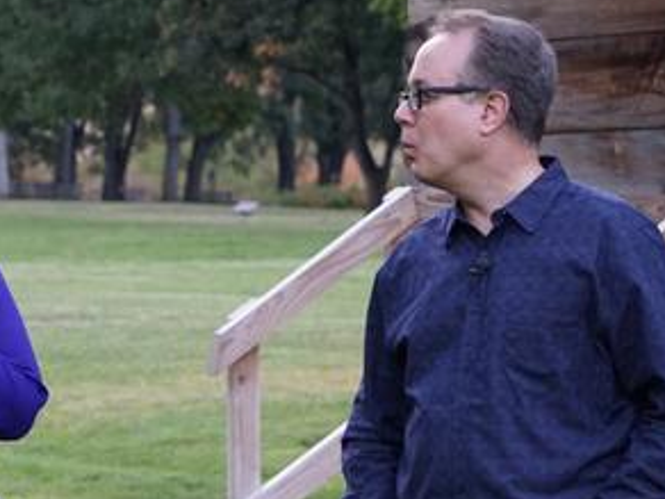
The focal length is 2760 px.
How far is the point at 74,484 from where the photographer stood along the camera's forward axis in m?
15.3

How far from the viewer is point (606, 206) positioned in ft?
15.0

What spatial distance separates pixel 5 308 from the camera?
4.79 metres

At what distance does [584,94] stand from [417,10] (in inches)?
28.6

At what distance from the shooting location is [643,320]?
4459 millimetres

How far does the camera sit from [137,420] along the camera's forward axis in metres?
18.2

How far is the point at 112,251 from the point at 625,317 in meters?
35.2

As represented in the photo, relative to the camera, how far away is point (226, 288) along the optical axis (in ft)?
102

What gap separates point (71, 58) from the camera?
67.1 m

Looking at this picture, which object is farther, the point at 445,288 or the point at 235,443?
the point at 235,443

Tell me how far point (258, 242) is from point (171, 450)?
2674cm

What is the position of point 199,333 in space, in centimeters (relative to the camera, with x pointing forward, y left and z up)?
(2448, 118, -75)

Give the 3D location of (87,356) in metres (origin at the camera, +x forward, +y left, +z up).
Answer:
(21.96, 1.95, -0.85)

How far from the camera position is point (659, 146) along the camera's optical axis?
31.0 ft

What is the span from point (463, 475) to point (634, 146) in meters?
5.16

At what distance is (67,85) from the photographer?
68.6 metres

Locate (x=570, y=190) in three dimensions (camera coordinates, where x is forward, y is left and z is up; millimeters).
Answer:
(4581, -391, 97)

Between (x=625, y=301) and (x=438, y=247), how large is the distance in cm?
34

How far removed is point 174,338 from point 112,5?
4122 cm
